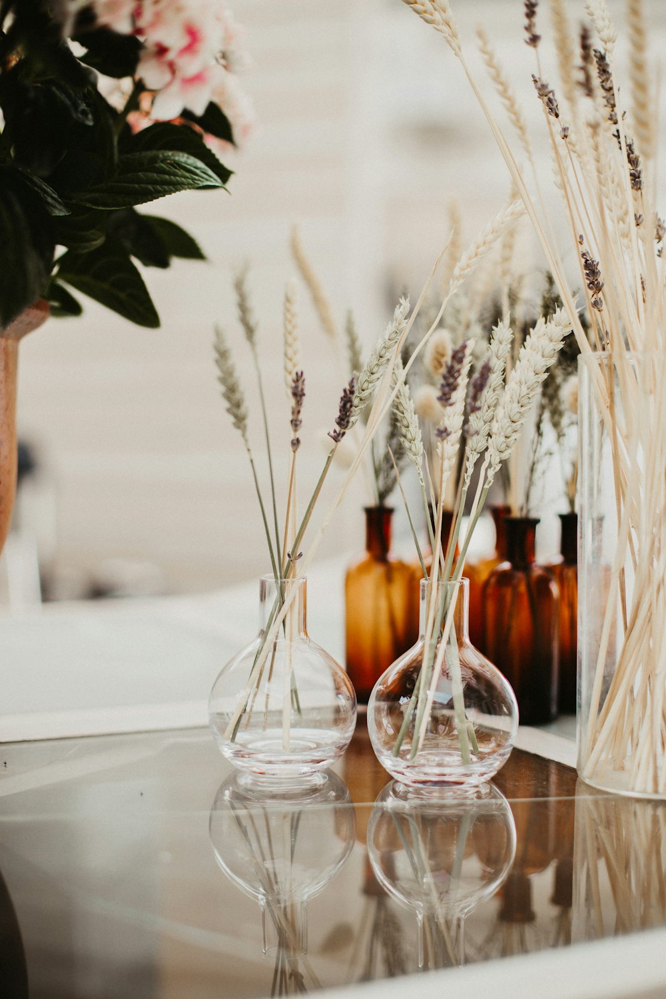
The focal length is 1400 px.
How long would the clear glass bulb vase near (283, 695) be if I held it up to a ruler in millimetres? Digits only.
115
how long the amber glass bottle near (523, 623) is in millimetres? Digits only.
139
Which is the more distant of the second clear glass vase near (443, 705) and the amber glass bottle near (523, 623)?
amber glass bottle
